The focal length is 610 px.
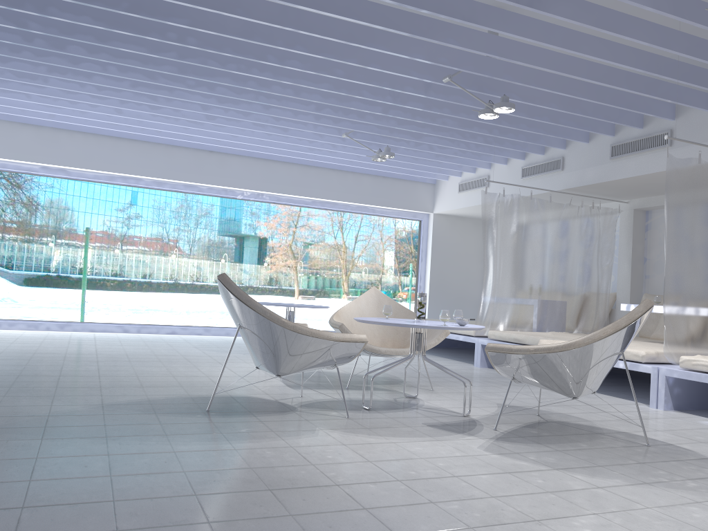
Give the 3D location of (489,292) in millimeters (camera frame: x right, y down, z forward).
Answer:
(1437, 289, 6484)

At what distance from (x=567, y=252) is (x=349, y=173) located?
3.41 metres

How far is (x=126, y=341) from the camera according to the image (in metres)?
6.74

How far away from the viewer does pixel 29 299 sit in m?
8.83

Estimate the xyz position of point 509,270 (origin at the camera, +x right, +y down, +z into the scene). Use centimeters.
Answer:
(167, 6, 660)

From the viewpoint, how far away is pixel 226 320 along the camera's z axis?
9.95 meters

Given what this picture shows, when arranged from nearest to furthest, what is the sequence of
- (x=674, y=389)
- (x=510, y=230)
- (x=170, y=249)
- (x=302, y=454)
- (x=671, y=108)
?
(x=302, y=454)
(x=674, y=389)
(x=671, y=108)
(x=510, y=230)
(x=170, y=249)

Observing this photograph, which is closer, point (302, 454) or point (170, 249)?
point (302, 454)

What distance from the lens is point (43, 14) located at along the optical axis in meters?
4.19

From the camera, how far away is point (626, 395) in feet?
16.4

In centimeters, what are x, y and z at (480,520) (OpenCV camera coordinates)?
(40, 81, 193)

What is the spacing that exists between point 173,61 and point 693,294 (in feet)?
14.9

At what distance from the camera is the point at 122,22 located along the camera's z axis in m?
4.39

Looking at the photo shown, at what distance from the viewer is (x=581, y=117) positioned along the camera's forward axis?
608cm

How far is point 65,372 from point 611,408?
12.7ft

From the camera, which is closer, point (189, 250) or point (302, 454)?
point (302, 454)

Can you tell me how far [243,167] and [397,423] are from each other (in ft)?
18.7

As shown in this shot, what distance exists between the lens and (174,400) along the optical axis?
3578 millimetres

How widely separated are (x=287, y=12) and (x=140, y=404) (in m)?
2.70

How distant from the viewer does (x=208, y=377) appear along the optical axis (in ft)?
15.0

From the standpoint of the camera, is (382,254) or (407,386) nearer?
(407,386)

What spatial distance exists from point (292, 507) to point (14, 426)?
1.55 m

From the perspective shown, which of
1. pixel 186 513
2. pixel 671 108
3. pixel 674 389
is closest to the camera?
pixel 186 513
